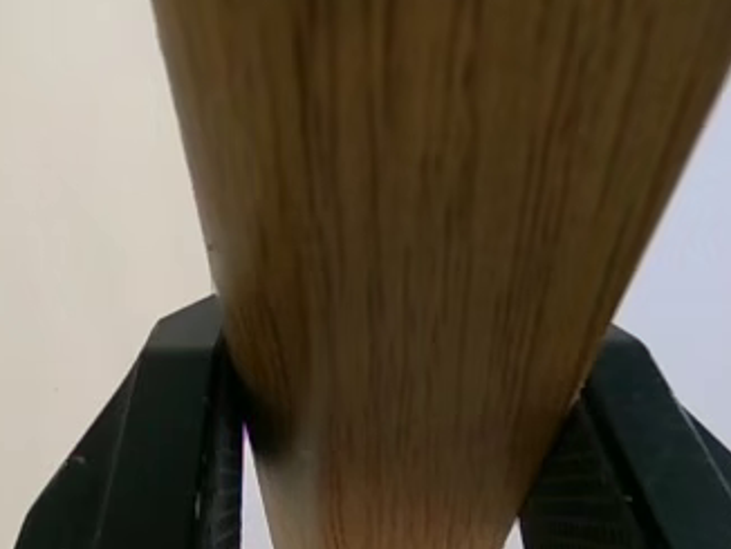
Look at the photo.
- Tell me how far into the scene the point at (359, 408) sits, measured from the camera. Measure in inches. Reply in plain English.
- It's roughly 2.7 in from the lens.
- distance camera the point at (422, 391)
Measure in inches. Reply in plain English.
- The point at (422, 391) sits about 2.7 in away.
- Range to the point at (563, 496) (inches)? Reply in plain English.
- Roughly 3.0 in from the viewpoint.
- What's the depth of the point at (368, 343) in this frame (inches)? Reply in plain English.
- I'd estimate 2.5 in.
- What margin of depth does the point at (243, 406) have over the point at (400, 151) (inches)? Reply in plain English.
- The gap is 1.0 in.
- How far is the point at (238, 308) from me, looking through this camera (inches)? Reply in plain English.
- Close to 2.5 in.
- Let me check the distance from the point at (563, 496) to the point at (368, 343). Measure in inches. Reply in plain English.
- roughly 1.0 in
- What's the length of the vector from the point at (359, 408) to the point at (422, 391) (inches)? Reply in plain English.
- Roughly 0.2 in in a straight line.
